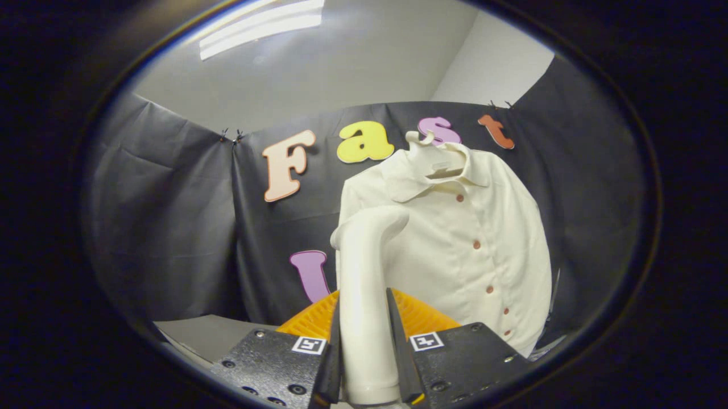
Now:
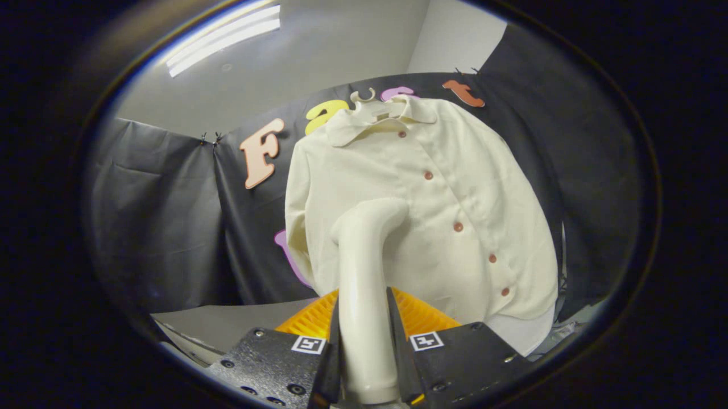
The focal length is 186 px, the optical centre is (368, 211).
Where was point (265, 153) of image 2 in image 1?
[291, 167]
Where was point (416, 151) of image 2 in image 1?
[471, 220]
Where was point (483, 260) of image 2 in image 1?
[499, 313]
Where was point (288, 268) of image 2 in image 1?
[299, 287]
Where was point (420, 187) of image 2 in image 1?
[468, 255]
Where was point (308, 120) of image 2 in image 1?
[341, 139]
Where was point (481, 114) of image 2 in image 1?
[509, 157]
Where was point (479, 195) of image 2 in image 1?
[510, 262]
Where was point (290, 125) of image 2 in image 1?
[321, 141]
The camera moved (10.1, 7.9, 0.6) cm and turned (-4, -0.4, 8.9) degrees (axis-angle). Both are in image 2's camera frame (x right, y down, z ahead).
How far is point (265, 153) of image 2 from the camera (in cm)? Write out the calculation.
Match in image 1: (291, 167)
Lens distortion: too large to triangulate
Depth ≈ 68.7 cm
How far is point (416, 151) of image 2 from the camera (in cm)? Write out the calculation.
Match in image 1: (471, 220)
Lens distortion: too large to triangulate
Depth ≈ 28.8 cm
